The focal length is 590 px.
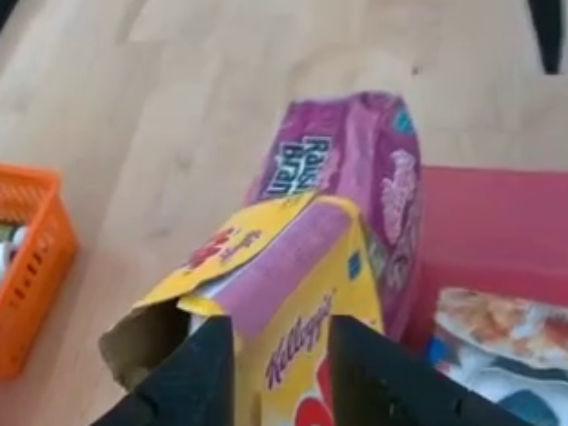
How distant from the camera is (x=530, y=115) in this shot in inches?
13.42

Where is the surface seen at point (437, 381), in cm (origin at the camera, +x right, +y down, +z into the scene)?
(2.0, 2.2, 7.9)

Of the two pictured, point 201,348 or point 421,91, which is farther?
point 421,91

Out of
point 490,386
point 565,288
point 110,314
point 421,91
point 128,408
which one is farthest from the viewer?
point 421,91

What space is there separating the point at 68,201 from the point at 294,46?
0.592 ft

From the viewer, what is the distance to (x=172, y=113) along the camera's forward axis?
38.7cm

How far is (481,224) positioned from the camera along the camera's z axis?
0.276m

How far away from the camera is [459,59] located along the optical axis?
14.63 inches

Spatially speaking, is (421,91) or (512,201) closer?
(512,201)

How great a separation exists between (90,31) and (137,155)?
141 millimetres

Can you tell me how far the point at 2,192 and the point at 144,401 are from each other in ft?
0.974

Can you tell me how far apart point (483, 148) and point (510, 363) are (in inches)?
5.59

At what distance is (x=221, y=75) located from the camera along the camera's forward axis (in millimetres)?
398

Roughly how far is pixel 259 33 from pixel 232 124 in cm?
8.1

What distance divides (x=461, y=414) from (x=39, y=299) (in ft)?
0.932

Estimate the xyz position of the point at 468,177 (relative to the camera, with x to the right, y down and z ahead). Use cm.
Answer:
(7.6, -1.5, 25.7)

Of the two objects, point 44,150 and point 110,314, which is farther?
point 44,150

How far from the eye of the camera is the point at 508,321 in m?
0.237

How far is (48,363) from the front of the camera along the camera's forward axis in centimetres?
30.5

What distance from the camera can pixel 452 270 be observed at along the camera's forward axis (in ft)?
0.972

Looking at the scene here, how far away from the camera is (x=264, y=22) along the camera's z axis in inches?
16.47

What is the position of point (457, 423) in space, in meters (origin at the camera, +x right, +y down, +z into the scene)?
(0.019, 0.024, 0.067)

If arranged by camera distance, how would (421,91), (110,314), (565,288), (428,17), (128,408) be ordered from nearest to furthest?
(128,408), (565,288), (110,314), (421,91), (428,17)
